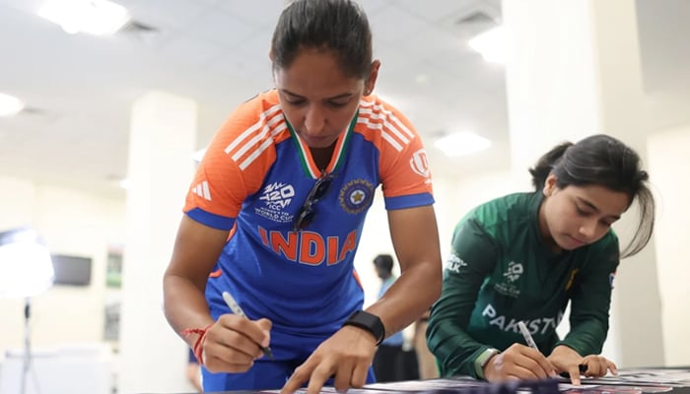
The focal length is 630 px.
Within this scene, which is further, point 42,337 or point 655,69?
point 42,337

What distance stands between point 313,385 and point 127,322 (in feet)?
14.0

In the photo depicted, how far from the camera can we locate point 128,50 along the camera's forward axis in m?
4.17

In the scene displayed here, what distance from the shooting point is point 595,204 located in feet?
4.30

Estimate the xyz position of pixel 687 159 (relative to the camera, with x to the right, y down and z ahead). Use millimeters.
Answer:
(3268, -362, 6008)

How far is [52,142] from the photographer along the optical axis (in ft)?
20.2

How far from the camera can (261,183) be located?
109cm

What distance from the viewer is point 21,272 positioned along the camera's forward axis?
12.1 feet

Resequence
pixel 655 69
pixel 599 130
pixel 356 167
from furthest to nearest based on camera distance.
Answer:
pixel 655 69 → pixel 599 130 → pixel 356 167

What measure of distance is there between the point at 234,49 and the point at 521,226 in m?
3.15

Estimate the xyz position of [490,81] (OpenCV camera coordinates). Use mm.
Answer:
(1084, -864, 4695)

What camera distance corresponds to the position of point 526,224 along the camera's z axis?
139 centimetres

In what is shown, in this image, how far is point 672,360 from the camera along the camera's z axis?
19.2ft

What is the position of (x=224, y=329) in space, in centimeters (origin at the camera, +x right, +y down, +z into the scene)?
(-15, 16, 77)

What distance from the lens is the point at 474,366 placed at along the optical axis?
1.19 meters

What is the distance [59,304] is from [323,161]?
8.05 m

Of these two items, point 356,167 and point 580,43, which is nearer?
point 356,167

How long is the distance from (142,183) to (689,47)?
13.2 feet

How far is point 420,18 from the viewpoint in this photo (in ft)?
12.2

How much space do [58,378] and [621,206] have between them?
13.3 feet

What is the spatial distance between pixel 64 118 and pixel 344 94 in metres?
5.20

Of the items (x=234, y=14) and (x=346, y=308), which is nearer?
(x=346, y=308)

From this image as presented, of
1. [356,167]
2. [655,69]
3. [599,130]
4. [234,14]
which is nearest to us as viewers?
[356,167]
